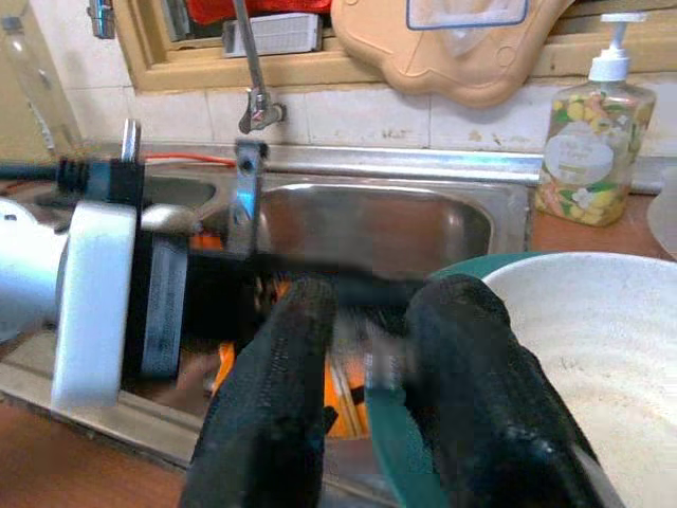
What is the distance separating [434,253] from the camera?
516 millimetres

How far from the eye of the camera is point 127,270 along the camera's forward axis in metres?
0.100

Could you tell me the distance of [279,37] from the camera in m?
0.640

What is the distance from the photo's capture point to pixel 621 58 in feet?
1.189

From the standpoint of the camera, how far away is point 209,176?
662 millimetres

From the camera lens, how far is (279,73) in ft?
2.102

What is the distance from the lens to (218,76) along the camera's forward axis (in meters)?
0.688

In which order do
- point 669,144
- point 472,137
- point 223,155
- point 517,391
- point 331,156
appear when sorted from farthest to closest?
point 223,155, point 331,156, point 472,137, point 669,144, point 517,391

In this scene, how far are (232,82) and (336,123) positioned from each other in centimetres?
19.6

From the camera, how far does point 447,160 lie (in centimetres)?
55.3

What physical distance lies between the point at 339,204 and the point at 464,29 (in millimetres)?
250

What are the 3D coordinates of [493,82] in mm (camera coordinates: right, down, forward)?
(181, -195, 494)

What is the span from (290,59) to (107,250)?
1.981ft

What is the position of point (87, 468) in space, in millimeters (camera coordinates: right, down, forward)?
(-138, 120, 233)

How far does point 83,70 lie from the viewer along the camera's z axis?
2.681 ft

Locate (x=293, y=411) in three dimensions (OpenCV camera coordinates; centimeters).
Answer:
(-0.6, 2.3, 6.0)

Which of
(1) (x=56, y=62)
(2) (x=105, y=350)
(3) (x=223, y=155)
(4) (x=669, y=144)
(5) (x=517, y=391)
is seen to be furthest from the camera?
(1) (x=56, y=62)

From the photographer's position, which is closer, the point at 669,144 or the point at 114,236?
the point at 114,236

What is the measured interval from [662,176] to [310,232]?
16.28 inches

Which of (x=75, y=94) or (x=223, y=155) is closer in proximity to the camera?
(x=223, y=155)

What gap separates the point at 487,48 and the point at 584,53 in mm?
104

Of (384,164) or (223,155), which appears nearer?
(384,164)
